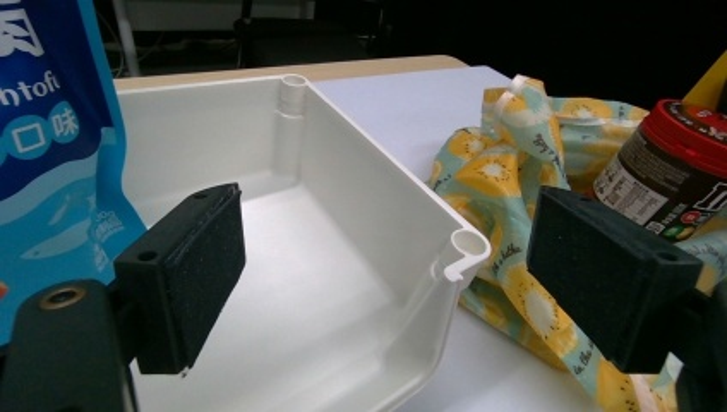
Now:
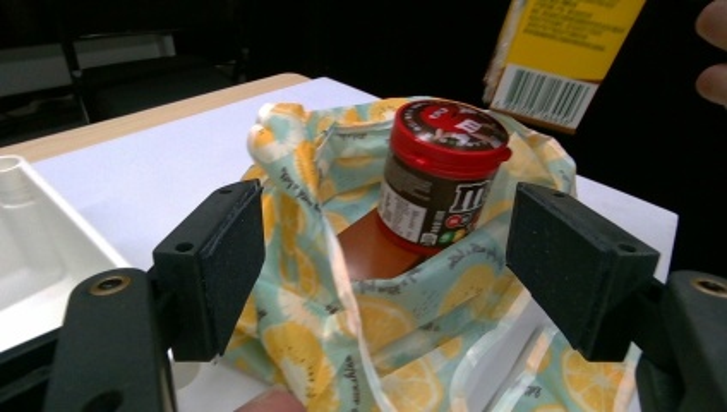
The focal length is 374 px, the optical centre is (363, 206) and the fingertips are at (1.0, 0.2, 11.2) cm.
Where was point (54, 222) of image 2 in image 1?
[319, 136]
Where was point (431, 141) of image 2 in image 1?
[707, 136]
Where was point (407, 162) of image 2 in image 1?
[667, 151]
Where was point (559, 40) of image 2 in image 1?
out of view
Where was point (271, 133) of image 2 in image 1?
[523, 101]
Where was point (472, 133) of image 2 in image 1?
out of view
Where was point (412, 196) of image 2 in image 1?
[657, 184]
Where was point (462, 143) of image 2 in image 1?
out of view
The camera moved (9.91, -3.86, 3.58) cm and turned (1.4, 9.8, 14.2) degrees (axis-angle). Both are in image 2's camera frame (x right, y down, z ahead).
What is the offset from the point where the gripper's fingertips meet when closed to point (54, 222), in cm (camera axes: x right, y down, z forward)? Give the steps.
Match in image 1: (319, 136)
Lens distortion: small
Without the rotation = (319, 136) rotated by (-1.4, -9.8, -14.2) degrees = (238, 164)
Parallax in x = 238 - 54 = 184 px
Pixels from centre = 238 - 363 = -125 px
Depth = (focal length * move right - pixels from centre * move ahead) / parallax = (374 * 9.91 - (-125) * 3.58) / 184 = (3706.34 - (-447.5)) / 184 = 4153.84 / 184 = 22.6 cm
Right of the camera ≈ -19.0 cm
Down from the camera ≈ 1.0 cm
Offset = (right, down, depth) - fingertips = (-19.0, 1.0, 22.6) - (1.0, 0.2, 11.2) = (-20.0, 0.8, 11.4) cm
Between the fingers? no
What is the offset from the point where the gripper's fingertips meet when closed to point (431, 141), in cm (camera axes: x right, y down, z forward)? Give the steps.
Match in image 1: (707, 136)
Lens distortion: small
Without the rotation = (707, 136) rotated by (-1.4, -9.8, -14.2) degrees = (581, 89)
Parallax in x = 581 - 431 = 150 px
Pixels from centre = 581 - 363 = 218 px
Depth = (focal length * move right - pixels from centre * move ahead) / parallax = (374 * 9.91 - 218 * 3.58) / 150 = (3706.34 - 780.44) / 150 = 2925.9 / 150 = 19.5 cm
Right of the camera = (x - centre x) * depth / focal length = (431 - 363) * 19.5 / 374 = 3.5 cm
Down from the camera = (y - centre y) * depth / focal length = (141 - 206) * 19.5 / 374 = -3.4 cm
Offset = (right, down, depth) - fingertips = (3.5, -3.4, 19.5) - (1.0, 0.2, 11.2) = (2.5, -3.6, 8.3) cm
Between the fingers? no
